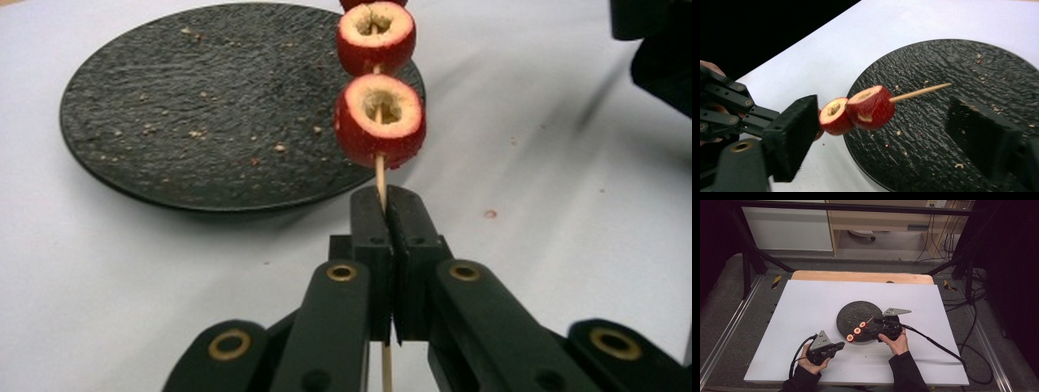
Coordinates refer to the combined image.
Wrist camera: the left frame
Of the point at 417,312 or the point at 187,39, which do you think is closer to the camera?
the point at 417,312

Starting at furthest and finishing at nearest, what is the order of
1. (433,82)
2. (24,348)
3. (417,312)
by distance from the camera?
(433,82)
(24,348)
(417,312)

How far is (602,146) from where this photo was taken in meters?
0.23

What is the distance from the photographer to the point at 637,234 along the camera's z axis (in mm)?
187

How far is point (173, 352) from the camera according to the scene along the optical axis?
13.7cm

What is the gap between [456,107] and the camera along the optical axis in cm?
25.0

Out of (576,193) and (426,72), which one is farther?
(426,72)

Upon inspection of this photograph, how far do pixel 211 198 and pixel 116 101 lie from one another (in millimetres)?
100

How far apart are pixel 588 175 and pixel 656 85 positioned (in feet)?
0.20

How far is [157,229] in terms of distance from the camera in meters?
0.17

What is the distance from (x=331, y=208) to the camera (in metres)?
0.19

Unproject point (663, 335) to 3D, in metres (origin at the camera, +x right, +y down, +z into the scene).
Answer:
(0.138, 0.060, 0.153)

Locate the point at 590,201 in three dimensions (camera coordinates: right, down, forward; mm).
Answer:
(138, 3, 200)

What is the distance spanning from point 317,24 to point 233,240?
7.48 inches

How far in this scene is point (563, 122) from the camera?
245 mm

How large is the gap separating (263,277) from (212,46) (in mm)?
184

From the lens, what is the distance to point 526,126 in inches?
9.46
